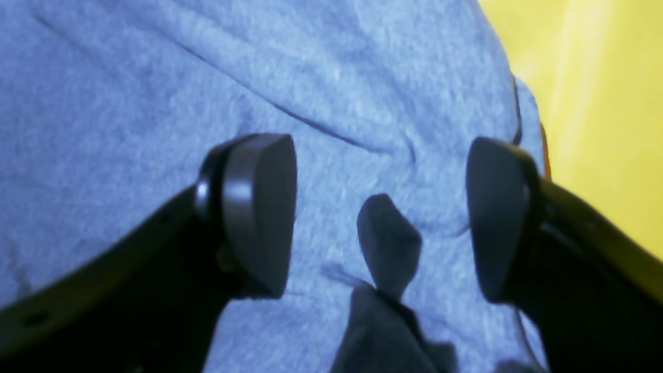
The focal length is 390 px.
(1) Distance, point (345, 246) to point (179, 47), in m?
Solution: The distance is about 0.165 metres.
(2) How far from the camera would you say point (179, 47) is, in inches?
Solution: Depth: 10.1 inches.
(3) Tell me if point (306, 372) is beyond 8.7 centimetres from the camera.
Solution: Yes.
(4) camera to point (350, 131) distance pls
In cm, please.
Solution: The depth is 20.7 centimetres.
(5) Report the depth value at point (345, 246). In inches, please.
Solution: Its depth is about 8.1 inches.
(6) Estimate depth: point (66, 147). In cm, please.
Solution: 27.1 centimetres from the camera.
